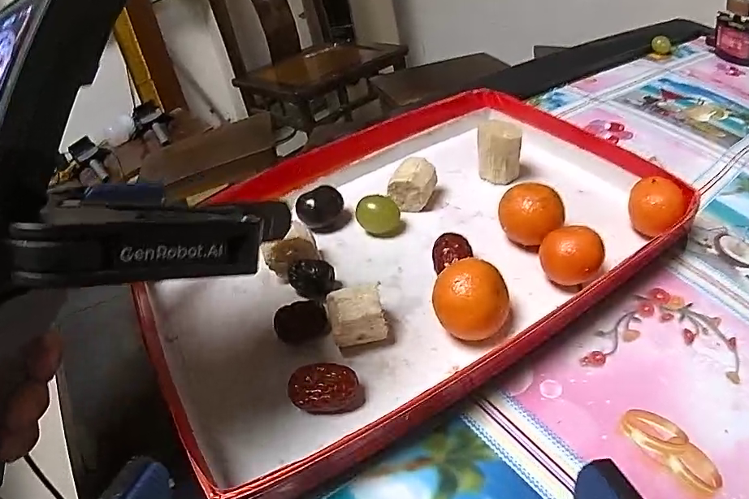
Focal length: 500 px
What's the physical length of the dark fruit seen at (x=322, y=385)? 0.033 metres
